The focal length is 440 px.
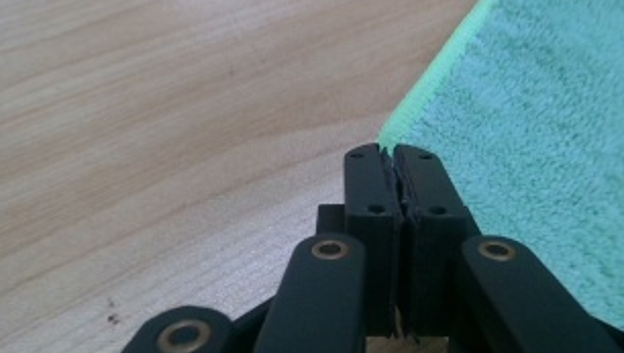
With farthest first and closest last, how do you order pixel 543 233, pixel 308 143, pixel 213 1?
pixel 213 1, pixel 308 143, pixel 543 233

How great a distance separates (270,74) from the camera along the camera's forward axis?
148mm

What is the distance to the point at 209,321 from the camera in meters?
0.065

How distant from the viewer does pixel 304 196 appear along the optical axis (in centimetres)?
13.0

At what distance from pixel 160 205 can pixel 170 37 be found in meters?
0.060

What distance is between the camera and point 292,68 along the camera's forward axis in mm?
150

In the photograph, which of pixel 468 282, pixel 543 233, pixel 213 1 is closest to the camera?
pixel 468 282

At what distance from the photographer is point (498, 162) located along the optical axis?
0.408ft

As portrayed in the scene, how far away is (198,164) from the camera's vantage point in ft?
0.441

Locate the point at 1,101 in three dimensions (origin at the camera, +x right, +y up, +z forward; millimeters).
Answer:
(-92, 22, 143)

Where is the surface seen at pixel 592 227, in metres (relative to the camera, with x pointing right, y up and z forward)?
(0.078, -0.014, 0.114)

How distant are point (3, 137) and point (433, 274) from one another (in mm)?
128

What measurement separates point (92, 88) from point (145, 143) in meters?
0.027

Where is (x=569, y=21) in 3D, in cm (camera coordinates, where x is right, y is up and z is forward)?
(9.8, 5.9, 15.9)

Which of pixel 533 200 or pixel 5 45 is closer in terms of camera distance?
pixel 533 200

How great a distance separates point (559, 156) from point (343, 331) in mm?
102

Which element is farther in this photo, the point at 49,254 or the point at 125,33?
the point at 125,33

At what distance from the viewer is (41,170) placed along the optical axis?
0.133 meters

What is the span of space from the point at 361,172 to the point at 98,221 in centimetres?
7.5

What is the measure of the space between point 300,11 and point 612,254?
126 millimetres

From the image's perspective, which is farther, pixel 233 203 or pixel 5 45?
pixel 5 45

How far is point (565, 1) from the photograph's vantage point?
6.43 inches

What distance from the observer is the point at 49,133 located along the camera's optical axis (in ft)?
0.454
